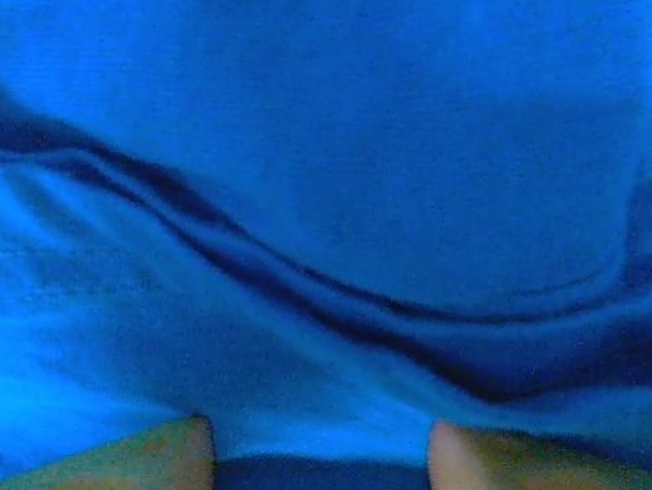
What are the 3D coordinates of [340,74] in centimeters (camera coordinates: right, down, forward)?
(0.2, -2.3, 7.1)

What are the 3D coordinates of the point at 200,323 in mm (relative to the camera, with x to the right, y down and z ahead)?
(-20, 12, 84)

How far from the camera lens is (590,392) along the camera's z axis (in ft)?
0.26

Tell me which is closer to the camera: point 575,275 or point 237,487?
point 575,275

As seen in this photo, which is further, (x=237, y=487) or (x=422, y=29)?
(x=237, y=487)

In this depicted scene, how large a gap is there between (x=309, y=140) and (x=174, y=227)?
24 mm

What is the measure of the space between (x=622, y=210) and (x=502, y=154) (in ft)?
0.06

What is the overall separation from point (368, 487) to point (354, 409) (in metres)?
0.02

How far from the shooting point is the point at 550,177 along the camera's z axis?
2.80 inches

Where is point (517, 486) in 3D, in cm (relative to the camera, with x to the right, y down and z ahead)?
(2.4, 3.0, 6.6)

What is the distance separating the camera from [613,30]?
0.06 metres

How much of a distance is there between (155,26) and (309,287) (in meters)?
0.04

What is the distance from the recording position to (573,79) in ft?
0.22

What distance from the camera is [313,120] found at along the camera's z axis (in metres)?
0.07

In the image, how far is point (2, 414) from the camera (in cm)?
9.3

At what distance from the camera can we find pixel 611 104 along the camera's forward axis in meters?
0.07

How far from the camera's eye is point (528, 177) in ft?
0.24

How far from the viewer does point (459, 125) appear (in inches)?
2.80

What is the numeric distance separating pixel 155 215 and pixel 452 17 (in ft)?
0.16

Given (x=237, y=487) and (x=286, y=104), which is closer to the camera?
(x=286, y=104)
